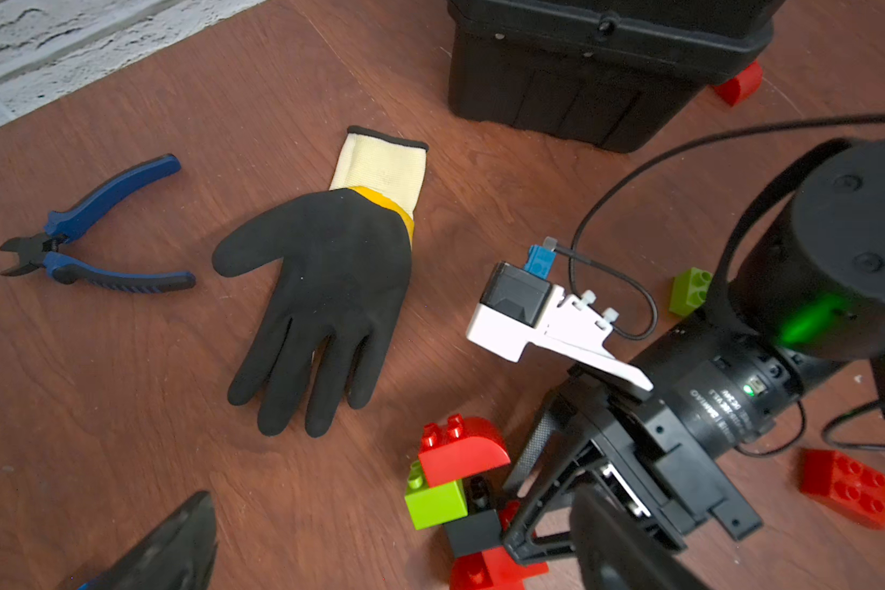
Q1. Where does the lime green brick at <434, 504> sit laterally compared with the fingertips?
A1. Right: 2 cm

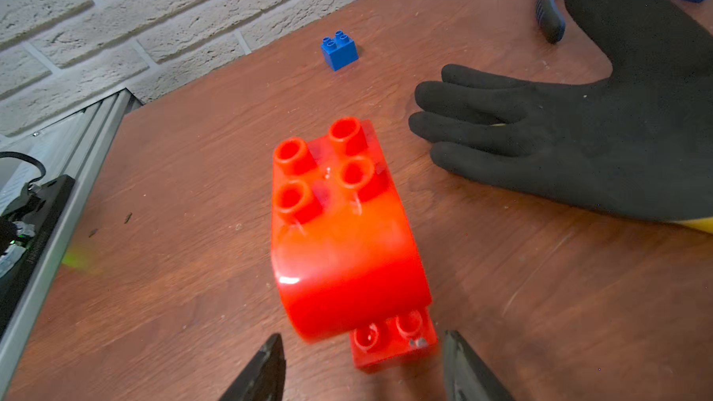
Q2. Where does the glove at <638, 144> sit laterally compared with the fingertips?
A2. Right: 14 cm

